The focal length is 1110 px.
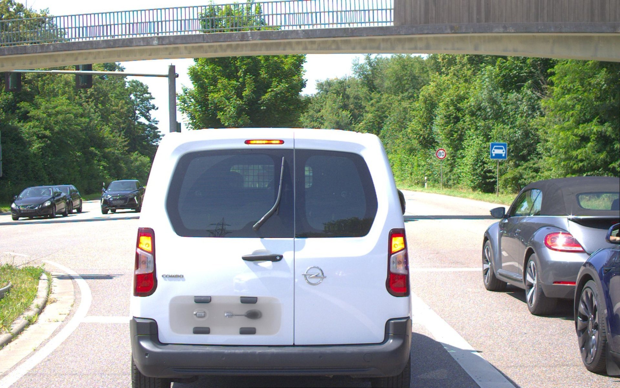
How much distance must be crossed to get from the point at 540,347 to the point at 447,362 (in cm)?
123

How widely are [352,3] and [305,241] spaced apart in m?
30.7

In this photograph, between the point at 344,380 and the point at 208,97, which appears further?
the point at 208,97

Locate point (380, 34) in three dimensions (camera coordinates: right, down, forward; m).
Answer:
(2.39, -5.04, 36.18)

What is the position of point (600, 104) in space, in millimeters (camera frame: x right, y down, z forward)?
(12302, -3551, 46536)

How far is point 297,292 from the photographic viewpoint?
656 cm

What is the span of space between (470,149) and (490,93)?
1089cm

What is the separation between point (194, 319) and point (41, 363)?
2.78 metres

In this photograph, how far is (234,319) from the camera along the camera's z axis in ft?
21.6

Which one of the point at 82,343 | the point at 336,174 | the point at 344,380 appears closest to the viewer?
the point at 344,380

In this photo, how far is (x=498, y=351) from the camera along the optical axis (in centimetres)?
956

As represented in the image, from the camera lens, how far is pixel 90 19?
39129 mm

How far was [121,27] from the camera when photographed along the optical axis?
39019 millimetres

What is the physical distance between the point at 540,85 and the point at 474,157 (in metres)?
12.7

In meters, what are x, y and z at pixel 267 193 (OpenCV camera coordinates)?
(-0.30, 0.02, 8.16)

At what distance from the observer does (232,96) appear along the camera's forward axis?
46.9m

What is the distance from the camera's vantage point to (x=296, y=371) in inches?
256

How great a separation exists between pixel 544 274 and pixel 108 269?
8410 millimetres

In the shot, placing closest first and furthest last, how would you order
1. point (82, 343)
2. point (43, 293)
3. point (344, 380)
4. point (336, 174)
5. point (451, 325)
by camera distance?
point (344, 380)
point (336, 174)
point (82, 343)
point (451, 325)
point (43, 293)

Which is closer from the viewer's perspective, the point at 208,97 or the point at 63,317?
the point at 63,317

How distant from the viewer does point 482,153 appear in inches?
2613

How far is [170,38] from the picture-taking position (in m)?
38.3

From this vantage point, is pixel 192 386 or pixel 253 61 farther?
pixel 253 61
